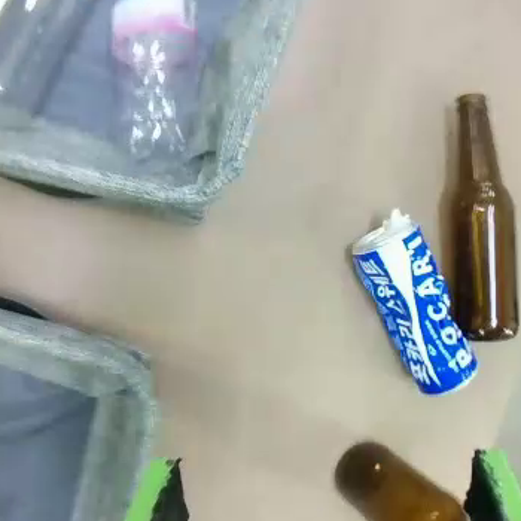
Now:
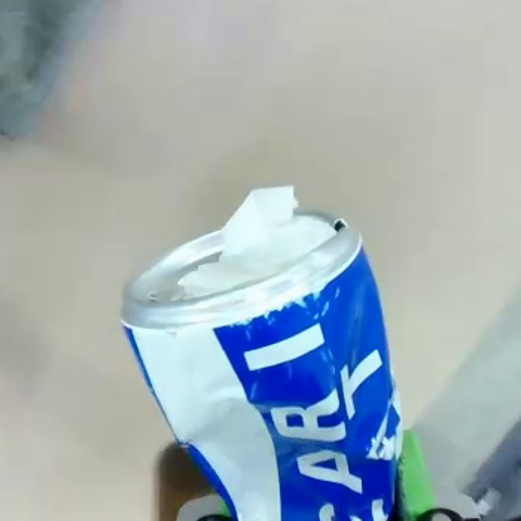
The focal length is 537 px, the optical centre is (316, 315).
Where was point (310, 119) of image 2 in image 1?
[393, 178]
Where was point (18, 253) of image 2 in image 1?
[208, 316]
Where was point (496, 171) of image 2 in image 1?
[509, 187]
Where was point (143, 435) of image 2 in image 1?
[316, 452]
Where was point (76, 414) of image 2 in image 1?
[265, 445]
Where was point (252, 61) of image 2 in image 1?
[350, 146]
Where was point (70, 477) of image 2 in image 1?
[263, 508]
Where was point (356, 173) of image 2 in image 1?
[428, 208]
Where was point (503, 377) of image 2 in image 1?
[516, 406]
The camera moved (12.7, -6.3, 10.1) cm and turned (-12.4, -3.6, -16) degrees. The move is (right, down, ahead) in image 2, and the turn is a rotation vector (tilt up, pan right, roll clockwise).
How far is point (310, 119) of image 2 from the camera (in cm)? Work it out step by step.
In image 1: (393, 178)
Lens distortion: too large to triangulate
Depth by eye ≈ 27.2 cm
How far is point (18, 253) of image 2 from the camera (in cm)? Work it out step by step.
In image 1: (208, 316)
Lens distortion: too large to triangulate
Depth by eye ≈ 26.7 cm
